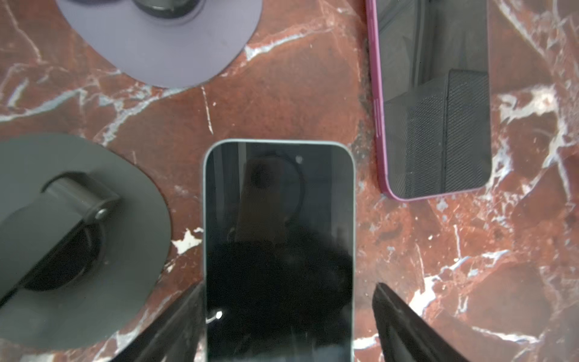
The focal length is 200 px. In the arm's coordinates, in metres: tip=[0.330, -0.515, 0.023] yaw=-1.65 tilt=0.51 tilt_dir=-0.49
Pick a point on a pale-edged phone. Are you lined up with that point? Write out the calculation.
Pale-edged phone: at (279, 250)
Where the gripper would land: (287, 292)
Gap right in the picture ≈ -0.003 m
Gap up in the picture ≈ 0.019 m
Picture right, in the arm's axes = (cos(yaw), sin(yaw)) = (cos(-1.65), sin(-1.65)) = (-0.079, -0.997)
Picture up, in the arm's axes = (-sin(yaw), cos(yaw)) = (0.997, -0.079)
Move = gap right · picture right + gap up · picture up = -0.003 · (-0.079, -0.997) + 0.019 · (0.997, -0.079) = (0.019, 0.001) m
New position = tip + move = (0.330, -0.515) + (0.019, 0.001) = (0.349, -0.514) m
Length of the move = √(0.019² + 0.001²) = 0.019 m
Lined up (within 0.02 m)? 0.019 < 0.02, so yes
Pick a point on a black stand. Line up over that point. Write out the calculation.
Black stand: at (78, 234)
Where the gripper would land: (287, 292)
Gap right in the picture ≈ -0.084 m
Gap up in the picture ≈ 0.030 m
Picture right, in the arm's axes = (cos(yaw), sin(yaw)) = (cos(-1.65), sin(-1.65)) = (-0.079, -0.997)
Picture up, in the arm's axes = (-sin(yaw), cos(yaw)) = (0.997, -0.079)
Move = gap right · picture right + gap up · picture up = -0.084 · (-0.079, -0.997) + 0.030 · (0.997, -0.079) = (0.037, 0.081) m
New position = tip + move = (0.330, -0.515) + (0.037, 0.081) = (0.367, -0.434) m
Length of the move = √(0.037² + 0.081²) = 0.089 m
Lined up to begin with (within 0.02 m)? 0.089 ≥ 0.02, so no
